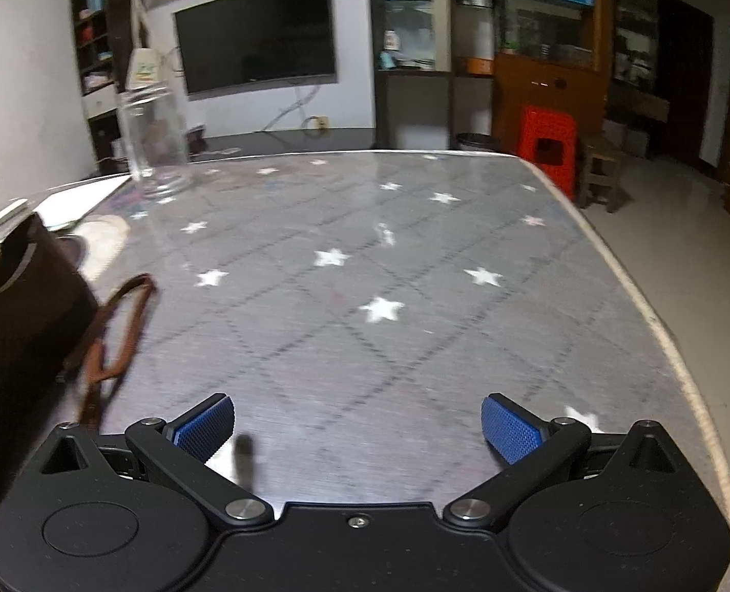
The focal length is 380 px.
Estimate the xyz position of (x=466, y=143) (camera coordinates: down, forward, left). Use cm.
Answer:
(-82.4, 190.9, -54.8)

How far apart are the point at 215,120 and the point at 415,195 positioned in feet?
7.784

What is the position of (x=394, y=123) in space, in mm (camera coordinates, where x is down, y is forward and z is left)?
(-985, 2035, -171)

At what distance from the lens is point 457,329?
0.202 metres

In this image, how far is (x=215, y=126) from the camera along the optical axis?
2.243m

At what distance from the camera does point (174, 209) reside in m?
0.365

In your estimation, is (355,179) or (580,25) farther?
(580,25)

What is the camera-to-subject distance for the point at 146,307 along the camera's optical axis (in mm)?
227

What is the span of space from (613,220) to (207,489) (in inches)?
93.17

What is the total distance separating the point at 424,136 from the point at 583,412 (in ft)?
7.081

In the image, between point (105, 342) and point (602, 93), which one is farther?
point (602, 93)

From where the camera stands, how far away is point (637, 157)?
279.4cm

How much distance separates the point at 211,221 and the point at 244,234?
5.1 centimetres

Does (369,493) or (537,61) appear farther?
(537,61)

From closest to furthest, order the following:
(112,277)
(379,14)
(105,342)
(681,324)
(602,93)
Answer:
(105,342)
(112,277)
(681,324)
(379,14)
(602,93)

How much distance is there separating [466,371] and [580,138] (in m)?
2.366

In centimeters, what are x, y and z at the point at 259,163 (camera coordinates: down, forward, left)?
(-17.4, 47.1, 13.7)

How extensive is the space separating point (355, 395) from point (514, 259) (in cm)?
16.1

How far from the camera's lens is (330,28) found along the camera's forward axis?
1.827 meters

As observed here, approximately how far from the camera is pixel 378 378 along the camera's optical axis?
6.93 inches

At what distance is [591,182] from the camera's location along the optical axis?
1.966m

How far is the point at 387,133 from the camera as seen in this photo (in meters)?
2.068

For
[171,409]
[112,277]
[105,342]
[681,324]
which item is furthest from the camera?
[681,324]
